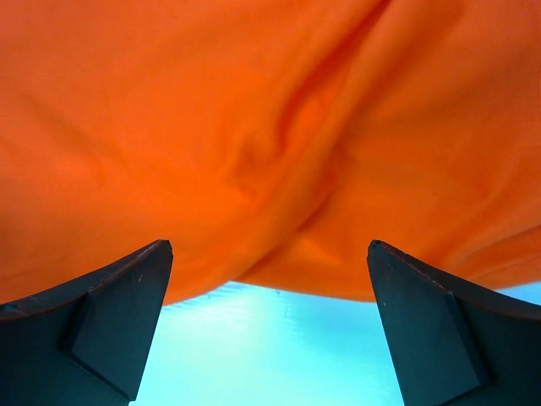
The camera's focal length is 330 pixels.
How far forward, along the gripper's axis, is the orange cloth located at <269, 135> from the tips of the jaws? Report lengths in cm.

8.2

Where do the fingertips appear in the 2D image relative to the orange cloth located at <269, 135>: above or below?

below

